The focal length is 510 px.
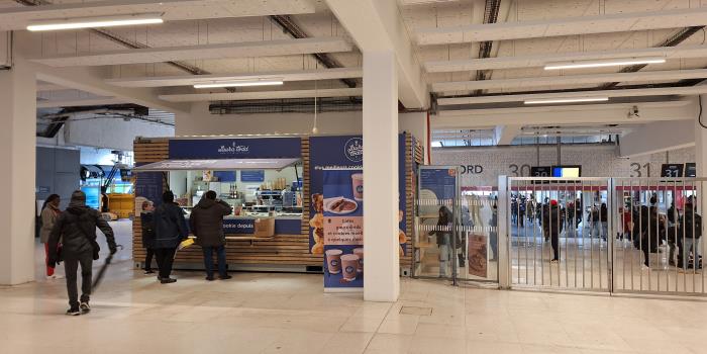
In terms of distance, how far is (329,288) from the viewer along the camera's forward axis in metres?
7.05

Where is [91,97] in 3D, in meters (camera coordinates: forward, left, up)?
(11.68, 5.96, 1.80)

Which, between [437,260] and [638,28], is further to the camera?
[437,260]

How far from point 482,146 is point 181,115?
452 inches

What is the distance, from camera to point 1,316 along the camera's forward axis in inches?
228

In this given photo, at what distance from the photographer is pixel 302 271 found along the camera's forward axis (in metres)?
8.77

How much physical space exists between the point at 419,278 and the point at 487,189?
8.80ft

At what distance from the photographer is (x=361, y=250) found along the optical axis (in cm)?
696

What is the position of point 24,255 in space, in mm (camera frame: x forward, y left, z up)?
(7785, 4981, -1186)

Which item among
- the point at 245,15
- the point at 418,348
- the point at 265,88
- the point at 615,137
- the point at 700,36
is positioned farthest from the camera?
the point at 615,137

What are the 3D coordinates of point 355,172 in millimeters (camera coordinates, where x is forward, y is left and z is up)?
(6957, -21, 62)

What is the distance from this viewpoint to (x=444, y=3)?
632 centimetres

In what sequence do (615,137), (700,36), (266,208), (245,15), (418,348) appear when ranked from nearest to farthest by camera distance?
(418,348) < (245,15) < (700,36) < (266,208) < (615,137)

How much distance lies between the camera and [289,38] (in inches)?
291

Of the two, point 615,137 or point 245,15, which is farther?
point 615,137

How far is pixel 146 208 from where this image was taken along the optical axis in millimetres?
8914

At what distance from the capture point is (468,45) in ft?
27.4

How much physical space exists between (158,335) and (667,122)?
43.1 feet

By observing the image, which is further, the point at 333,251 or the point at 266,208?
the point at 266,208

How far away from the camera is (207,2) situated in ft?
18.6

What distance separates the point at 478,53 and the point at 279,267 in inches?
196

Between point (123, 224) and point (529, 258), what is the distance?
51.9 feet

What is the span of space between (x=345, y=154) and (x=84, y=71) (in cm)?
503
